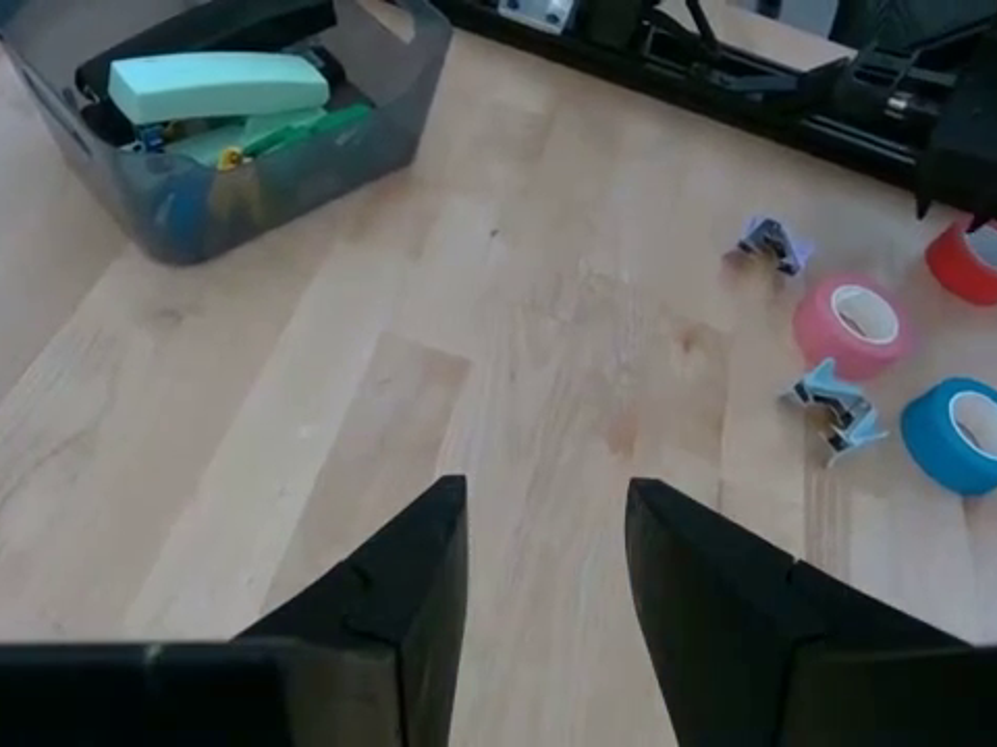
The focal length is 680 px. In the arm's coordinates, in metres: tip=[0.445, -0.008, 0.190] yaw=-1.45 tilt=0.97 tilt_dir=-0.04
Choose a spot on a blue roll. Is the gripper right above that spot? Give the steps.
Blue roll: pixel (968, 434)
Where the gripper would land: (402, 699)
Error right in the image ≈ 0.298 m
Error up in the image ≈ 0.137 m
Image right, in the arm's axes = (cos(yaw), sin(yaw)) = (cos(-1.45), sin(-1.45)) = (0.121, -0.993)
Image up, in the arm's axes = (-sin(yaw), cos(yaw)) = (0.993, 0.121)
Move = error right · image right + error up · image up = 0.298 · (0.121, -0.993) + 0.137 · (0.993, 0.121) = (0.172, -0.279) m
Goal = tip + move = (0.445, -0.008) + (0.172, -0.279) = (0.617, -0.287) m
Length of the move = √(0.172² + (-0.279)²) = 0.328 m
Lined up (within 0.02 m)? 0.328 ≥ 0.02, so no
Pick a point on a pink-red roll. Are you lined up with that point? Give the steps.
Pink-red roll: pixel (850, 320)
Where the gripper would land: (402, 699)
Error right in the image ≈ 0.248 m
Error up in the image ≈ 0.209 m
Image right, in the arm's axes = (cos(yaw), sin(yaw)) = (cos(-1.45), sin(-1.45)) = (0.121, -0.993)
Image up, in the arm's axes = (-sin(yaw), cos(yaw)) = (0.993, 0.121)
Move = error right · image right + error up · image up = 0.248 · (0.121, -0.993) + 0.209 · (0.993, 0.121) = (0.238, -0.221) m
Goal = tip + move = (0.445, -0.008) + (0.238, -0.221) = (0.683, -0.229) m
Length of the move = √(0.238² + (-0.221)²) = 0.325 m
Lined up (within 0.02 m)? 0.325 ≥ 0.02, so no
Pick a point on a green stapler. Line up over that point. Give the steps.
Green stapler: pixel (217, 86)
Where the gripper would land: (402, 699)
Error right in the image ≈ -0.121 m
Error up in the image ≈ 0.272 m
Image right, in the arm's axes = (cos(yaw), sin(yaw)) = (cos(-1.45), sin(-1.45)) = (0.121, -0.993)
Image up, in the arm's axes = (-sin(yaw), cos(yaw)) = (0.993, 0.121)
Move = error right · image right + error up · image up = -0.121 · (0.121, -0.993) + 0.272 · (0.993, 0.121) = (0.255, 0.153) m
Goal = tip + move = (0.445, -0.008) + (0.255, 0.153) = (0.700, 0.145) m
Length of the move = √(0.255² + 0.153²) = 0.297 m
Lined up to begin with (within 0.02 m)? 0.297 ≥ 0.02, so no
